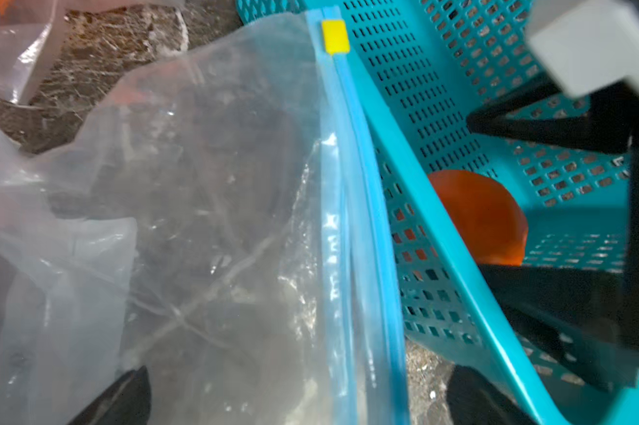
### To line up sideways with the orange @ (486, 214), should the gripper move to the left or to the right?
right

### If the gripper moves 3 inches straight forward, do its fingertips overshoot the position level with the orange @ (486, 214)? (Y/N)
N

